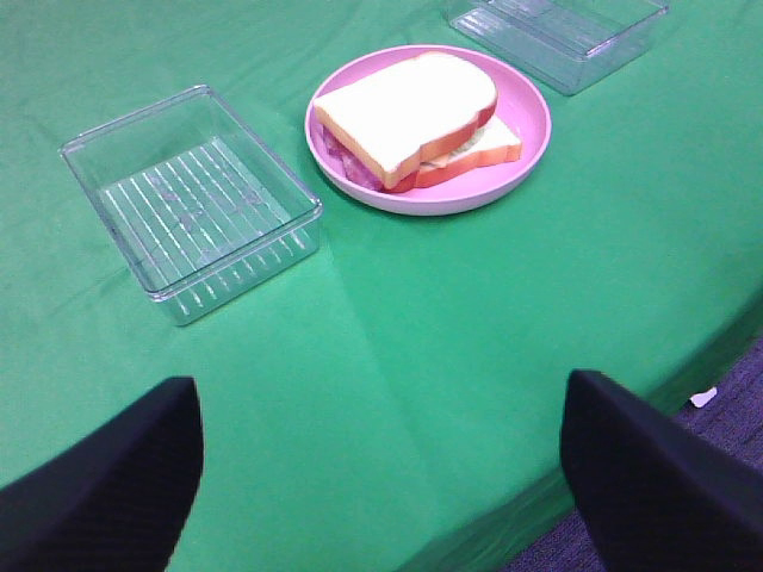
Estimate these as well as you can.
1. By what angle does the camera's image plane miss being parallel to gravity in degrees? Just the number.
54
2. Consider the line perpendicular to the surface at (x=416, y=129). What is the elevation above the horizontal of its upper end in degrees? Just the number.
89
